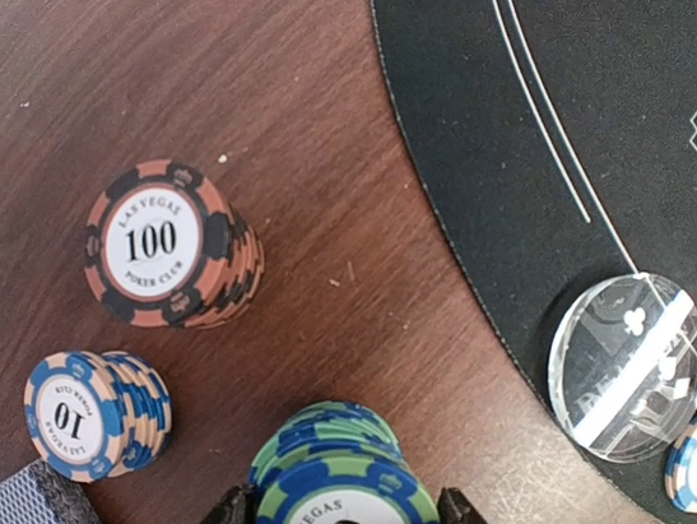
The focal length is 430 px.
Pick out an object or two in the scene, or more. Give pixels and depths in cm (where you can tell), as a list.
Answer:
- clear disc (630, 366)
- dark wood-grain table (302, 135): 13.6 cm
- matt black mat (585, 72): 13.1 cm

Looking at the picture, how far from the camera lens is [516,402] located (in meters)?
0.12

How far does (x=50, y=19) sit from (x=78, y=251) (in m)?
0.13

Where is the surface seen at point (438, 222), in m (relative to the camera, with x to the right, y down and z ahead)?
(0.028, -0.012, 0.130)

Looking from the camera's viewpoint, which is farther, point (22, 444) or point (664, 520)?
point (22, 444)

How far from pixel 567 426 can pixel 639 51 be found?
144 mm

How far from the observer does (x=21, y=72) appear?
151mm

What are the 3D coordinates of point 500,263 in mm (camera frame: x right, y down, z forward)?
(46, 0, 125)

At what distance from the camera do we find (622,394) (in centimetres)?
11.1

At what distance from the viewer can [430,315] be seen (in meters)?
0.13

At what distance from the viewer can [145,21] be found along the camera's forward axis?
147 mm

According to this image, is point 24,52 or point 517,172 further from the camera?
point 24,52

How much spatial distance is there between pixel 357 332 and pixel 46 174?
0.455ft

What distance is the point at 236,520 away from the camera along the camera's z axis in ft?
0.24

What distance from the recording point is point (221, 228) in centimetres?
9.2

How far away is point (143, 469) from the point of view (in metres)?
0.13

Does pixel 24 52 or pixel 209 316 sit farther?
pixel 24 52

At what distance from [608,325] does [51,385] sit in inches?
6.74
